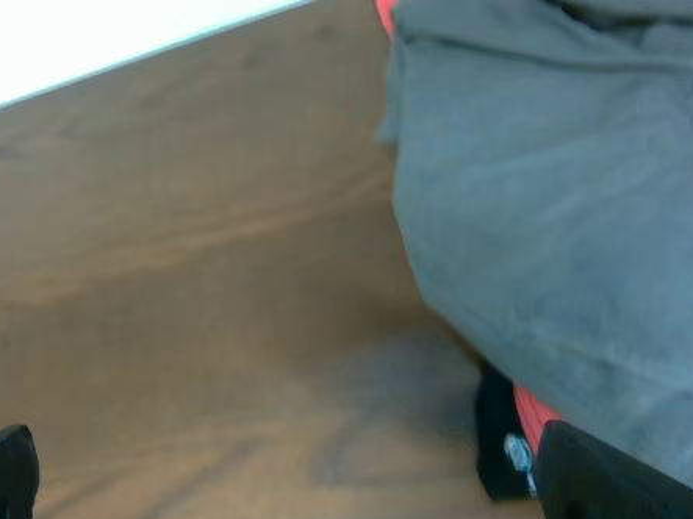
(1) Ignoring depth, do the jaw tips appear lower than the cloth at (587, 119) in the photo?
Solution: Yes.
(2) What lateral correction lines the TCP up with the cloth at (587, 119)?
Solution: With respect to the gripper tips, the lateral displacement of the cloth at (587, 119) is 9.3 inches right.
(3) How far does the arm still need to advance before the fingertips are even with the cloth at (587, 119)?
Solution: Ignoring sideways offset, the cloth at (587, 119) is ahead of the fingertips along the tool axis by 13.4 inches.
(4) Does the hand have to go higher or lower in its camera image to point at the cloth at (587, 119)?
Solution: For the fingers to point right at the cloth at (587, 119), the wrist-cam view says move up.
